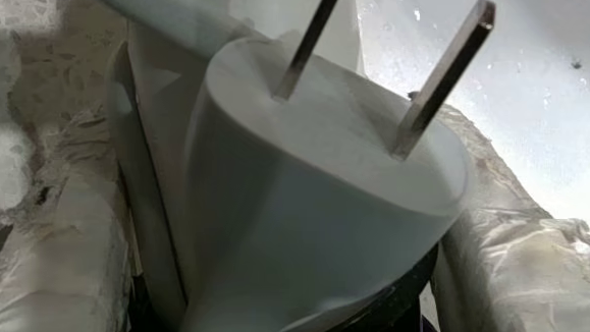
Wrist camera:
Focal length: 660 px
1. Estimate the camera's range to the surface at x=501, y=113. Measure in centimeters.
33.5 cm
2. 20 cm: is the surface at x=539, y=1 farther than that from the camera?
yes
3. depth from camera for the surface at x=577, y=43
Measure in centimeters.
34.4 cm
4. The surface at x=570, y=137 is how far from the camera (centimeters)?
33.9 cm
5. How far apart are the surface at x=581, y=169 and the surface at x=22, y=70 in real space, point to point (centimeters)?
27.3 cm
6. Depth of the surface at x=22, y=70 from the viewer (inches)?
6.4 in
